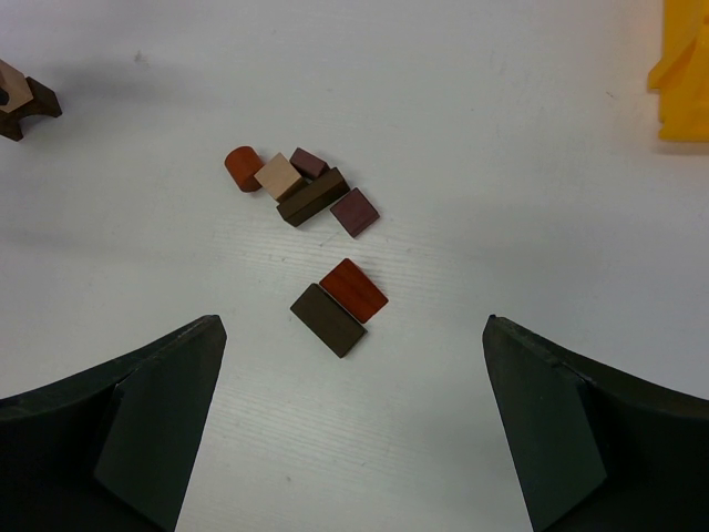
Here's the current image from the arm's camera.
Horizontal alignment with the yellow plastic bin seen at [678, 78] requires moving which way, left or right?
right

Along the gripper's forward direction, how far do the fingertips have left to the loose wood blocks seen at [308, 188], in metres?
0.195

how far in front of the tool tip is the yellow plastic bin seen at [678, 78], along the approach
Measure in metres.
0.220

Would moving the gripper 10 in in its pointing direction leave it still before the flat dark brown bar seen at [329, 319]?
No.

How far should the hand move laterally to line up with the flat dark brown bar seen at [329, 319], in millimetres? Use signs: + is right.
-18

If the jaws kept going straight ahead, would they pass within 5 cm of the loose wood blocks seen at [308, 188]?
No.

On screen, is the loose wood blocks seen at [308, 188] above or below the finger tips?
Above.

